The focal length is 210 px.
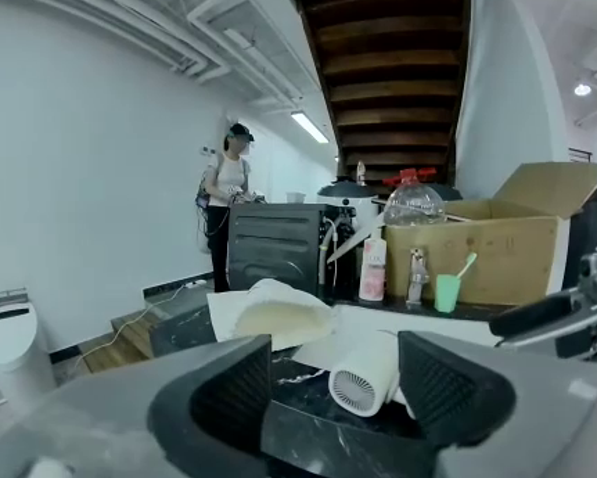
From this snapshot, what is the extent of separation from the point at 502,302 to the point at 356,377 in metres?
0.596

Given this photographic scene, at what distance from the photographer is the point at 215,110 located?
2.234 metres

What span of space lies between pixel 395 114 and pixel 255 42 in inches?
59.26

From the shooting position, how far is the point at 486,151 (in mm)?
1097

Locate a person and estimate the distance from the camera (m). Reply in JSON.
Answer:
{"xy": [222, 201], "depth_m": 1.667}

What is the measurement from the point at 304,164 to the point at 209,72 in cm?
269.0

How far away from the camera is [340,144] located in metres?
2.134

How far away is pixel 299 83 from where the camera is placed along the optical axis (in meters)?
2.315

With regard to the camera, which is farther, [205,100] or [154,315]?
[205,100]

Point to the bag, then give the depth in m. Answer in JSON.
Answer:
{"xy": [277, 319], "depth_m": 0.378}

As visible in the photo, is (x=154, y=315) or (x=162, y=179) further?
(x=162, y=179)

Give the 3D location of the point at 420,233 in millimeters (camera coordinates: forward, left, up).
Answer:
(549, -357, 14)

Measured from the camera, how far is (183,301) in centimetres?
178.3

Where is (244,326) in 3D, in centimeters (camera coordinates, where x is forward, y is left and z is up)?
(33.9, 9.2, -14.5)

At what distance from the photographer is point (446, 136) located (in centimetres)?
160.2

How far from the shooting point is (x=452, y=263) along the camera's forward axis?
507 mm

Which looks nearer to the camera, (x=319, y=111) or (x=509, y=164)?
(x=509, y=164)

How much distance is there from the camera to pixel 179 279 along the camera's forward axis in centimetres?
208.3

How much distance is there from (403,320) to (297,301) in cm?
31.7
